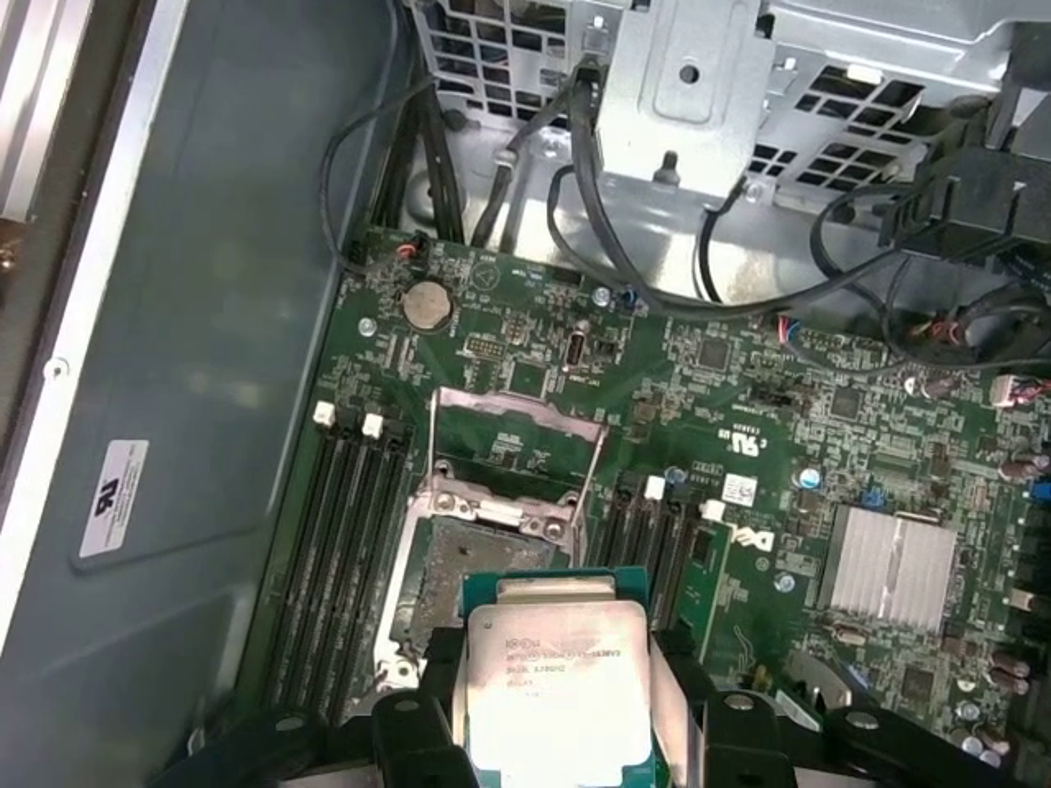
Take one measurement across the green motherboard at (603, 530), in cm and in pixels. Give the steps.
Physical span: about 30.1 cm
Endpoints: (292, 466), (1007, 613)
Apparent span = sqrt((1007 - 292)^2 + (613 - 466)^2) = 730 px
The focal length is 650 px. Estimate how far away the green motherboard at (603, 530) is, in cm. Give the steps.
Distance from the camera = focal length * physical span / apparent span = 650 * 30.1 / 730 = 26.8 cm
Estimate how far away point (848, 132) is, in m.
0.239
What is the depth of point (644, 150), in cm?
19.8
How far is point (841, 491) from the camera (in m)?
0.269
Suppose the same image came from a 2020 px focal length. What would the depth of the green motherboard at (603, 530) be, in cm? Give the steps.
Distance from the camera = focal length * physical span / apparent span = 2020 * 30.1 / 730 = 83.3 cm
